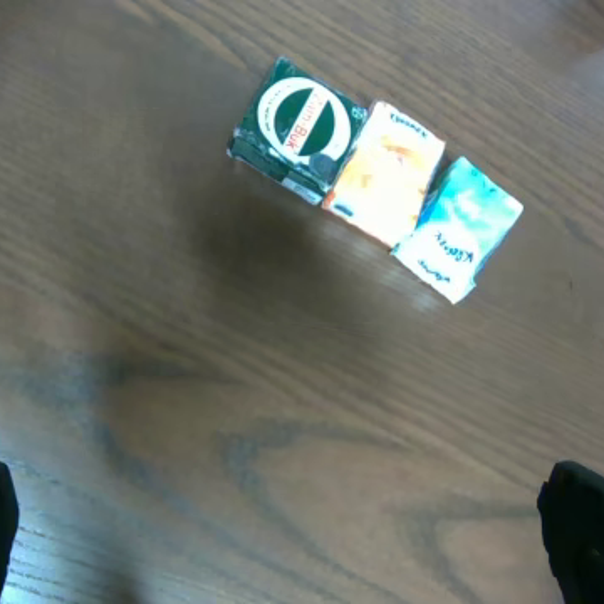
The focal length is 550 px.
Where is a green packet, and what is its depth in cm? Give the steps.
Position in the image: (297, 128)
Endpoints: (252, 103), (344, 157)
Span in the image = sqrt((344 - 252)^2 + (157 - 103)^2) = 107 px
Physical span: about 6.0 cm
Distance = focal length * physical span / span in the image = 550 * 6.0 / 107 = 30.8 cm
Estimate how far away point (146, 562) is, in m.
0.254
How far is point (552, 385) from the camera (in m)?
0.347
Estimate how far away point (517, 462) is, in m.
0.325
